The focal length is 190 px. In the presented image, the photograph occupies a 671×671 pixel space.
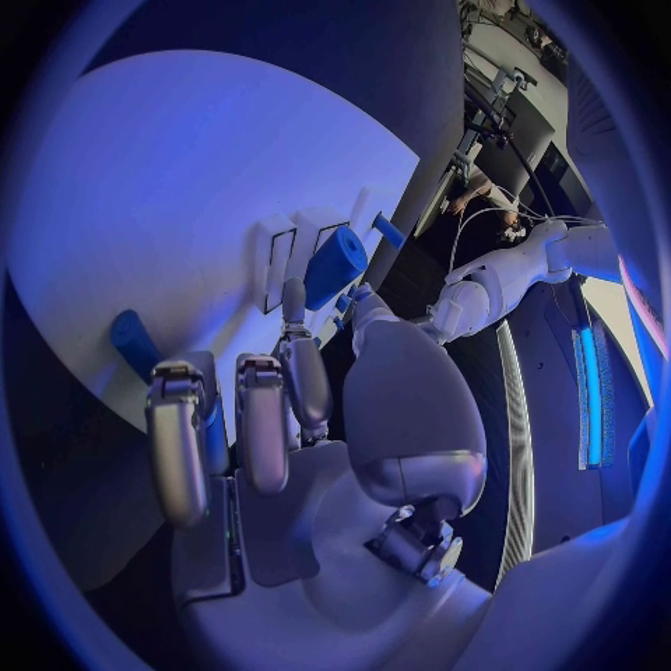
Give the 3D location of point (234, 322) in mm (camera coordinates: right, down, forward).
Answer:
(-71, -7, 127)

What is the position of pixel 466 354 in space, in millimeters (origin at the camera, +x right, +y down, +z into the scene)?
(1304, 155, 1544)

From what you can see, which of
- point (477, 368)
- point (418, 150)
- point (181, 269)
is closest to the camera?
point (181, 269)

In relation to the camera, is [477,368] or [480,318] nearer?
[480,318]

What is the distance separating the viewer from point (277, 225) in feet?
0.321

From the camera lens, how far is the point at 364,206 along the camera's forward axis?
0.173 m

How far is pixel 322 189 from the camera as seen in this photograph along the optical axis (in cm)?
11.9

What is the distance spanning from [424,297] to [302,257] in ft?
5.729

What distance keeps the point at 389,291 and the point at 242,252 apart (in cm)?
143.0

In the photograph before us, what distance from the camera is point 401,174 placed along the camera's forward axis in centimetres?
21.0

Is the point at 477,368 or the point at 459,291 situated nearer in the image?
the point at 459,291

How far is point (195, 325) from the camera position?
0.095 m

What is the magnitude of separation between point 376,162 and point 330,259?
0.106 metres

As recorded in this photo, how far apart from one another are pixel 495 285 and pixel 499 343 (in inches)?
111.20

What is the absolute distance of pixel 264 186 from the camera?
0.083 meters

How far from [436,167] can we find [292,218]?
47.2cm

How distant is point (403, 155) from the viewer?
182mm

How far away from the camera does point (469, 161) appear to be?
784mm

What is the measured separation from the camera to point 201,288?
0.086 metres

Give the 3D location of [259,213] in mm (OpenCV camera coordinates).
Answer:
(-39, -53, 91)

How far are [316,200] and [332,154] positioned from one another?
2.9cm

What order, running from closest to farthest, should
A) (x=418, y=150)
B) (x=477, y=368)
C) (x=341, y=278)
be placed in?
(x=341, y=278)
(x=418, y=150)
(x=477, y=368)

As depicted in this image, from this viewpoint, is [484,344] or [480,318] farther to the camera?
[484,344]
